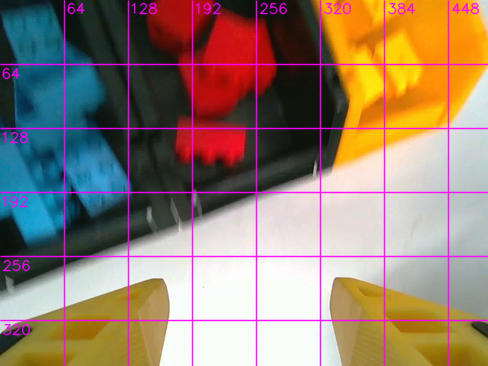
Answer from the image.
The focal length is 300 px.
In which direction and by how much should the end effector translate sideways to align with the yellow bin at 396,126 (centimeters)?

11.6 cm to the right

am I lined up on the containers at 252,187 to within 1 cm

nope

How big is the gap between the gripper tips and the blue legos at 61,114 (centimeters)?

approx. 14.3 cm

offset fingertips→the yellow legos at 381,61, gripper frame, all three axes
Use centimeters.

10.7 cm to the right, then 5.6 cm up, then 19.0 cm forward

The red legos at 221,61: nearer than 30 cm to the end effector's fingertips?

yep

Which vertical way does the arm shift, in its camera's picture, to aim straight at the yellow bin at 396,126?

up

